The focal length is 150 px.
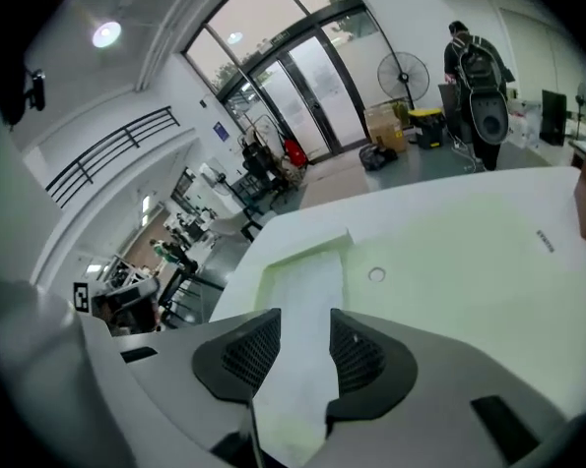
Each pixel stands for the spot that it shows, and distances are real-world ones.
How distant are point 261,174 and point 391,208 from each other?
239.4 centimetres

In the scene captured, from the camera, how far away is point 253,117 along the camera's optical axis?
2850 millimetres

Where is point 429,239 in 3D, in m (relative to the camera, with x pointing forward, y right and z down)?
(0.198, 0.235, 0.008)

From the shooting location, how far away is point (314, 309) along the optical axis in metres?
0.240

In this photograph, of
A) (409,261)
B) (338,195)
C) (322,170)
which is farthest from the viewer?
(322,170)

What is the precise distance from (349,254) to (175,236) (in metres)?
5.835

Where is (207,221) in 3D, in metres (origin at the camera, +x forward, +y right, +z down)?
(5.380, -3.310, -0.485)

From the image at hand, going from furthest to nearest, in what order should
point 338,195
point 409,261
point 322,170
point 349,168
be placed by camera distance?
point 322,170
point 349,168
point 338,195
point 409,261

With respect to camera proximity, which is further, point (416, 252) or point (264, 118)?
point (264, 118)

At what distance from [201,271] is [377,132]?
424.6 cm

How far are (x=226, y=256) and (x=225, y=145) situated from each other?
2.694 metres

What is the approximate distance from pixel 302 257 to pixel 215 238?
14.371 ft

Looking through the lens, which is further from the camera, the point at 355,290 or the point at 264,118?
the point at 264,118

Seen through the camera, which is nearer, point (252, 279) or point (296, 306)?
point (296, 306)

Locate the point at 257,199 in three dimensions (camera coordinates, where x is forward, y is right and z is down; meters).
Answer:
(3.890, -0.947, -0.931)

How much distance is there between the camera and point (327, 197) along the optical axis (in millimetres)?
2052

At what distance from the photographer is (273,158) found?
8.070 ft

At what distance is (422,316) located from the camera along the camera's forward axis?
0.140 meters

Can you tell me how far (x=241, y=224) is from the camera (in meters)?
1.493

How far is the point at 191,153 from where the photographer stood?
371.1 cm

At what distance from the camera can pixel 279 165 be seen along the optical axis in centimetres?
286.1

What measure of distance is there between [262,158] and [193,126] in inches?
107.93

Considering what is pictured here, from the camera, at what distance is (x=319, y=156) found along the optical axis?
316.4cm
